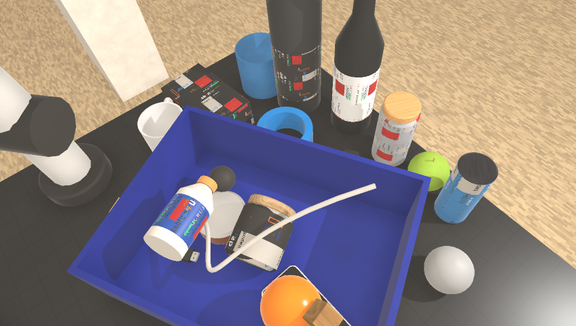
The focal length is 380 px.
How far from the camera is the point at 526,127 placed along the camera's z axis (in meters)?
1.798

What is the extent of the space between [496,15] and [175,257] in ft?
7.955

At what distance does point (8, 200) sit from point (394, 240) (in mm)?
686

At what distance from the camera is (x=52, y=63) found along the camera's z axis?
7.375ft

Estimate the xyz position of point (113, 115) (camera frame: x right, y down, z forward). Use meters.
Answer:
(-0.908, -0.250, 1.996)

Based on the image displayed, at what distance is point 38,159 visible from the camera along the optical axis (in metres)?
0.598

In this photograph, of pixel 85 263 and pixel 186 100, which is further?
pixel 186 100

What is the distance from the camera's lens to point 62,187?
663mm

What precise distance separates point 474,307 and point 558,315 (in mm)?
113

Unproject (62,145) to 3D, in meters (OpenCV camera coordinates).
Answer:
(-0.347, -0.027, 0.588)

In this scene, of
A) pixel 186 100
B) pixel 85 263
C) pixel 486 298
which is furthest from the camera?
pixel 186 100

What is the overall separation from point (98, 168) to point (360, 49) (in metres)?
0.491

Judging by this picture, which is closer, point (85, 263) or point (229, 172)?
point (85, 263)

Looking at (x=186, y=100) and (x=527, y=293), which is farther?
(x=186, y=100)

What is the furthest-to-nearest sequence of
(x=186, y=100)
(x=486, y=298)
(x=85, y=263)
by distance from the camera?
(x=186, y=100)
(x=486, y=298)
(x=85, y=263)

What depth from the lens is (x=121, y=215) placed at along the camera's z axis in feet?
1.796

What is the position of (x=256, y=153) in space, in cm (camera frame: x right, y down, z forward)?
(-5.4, -1.6, 65.9)

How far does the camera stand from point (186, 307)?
572 mm

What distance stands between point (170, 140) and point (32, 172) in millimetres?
326

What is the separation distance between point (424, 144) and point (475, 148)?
8.87 inches

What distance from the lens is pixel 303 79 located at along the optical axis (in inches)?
26.98

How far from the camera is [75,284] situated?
604 millimetres

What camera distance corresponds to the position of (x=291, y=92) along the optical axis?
0.713m
